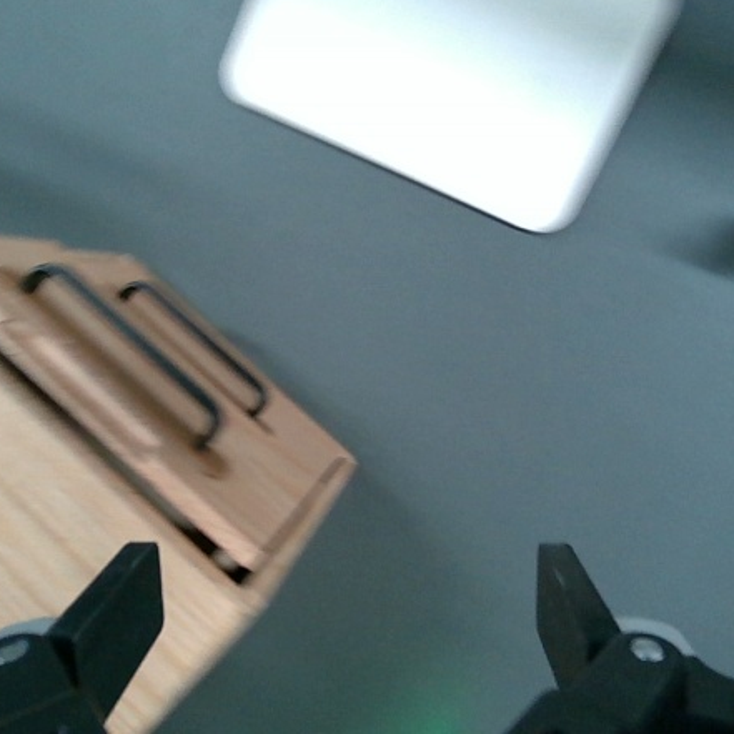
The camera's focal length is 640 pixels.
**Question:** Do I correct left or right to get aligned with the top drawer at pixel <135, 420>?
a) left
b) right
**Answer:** a

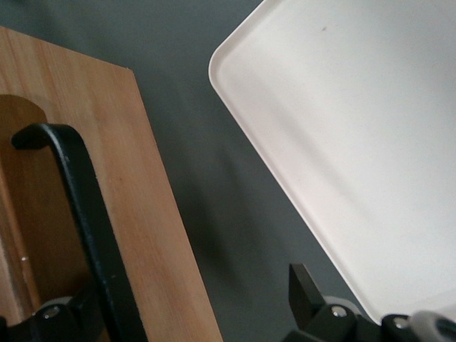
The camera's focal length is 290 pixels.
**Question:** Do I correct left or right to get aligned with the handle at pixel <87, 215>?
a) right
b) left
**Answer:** b

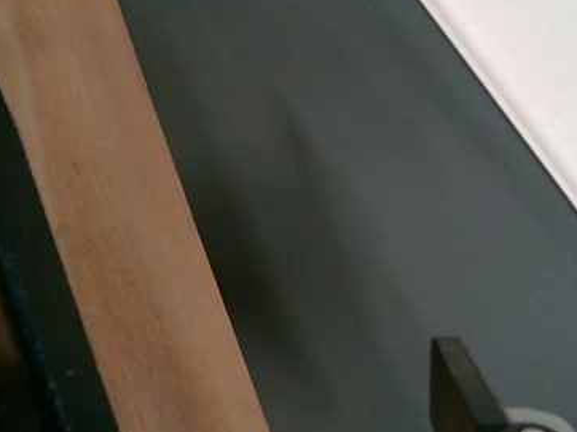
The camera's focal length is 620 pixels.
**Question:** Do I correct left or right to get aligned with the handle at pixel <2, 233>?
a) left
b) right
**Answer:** a

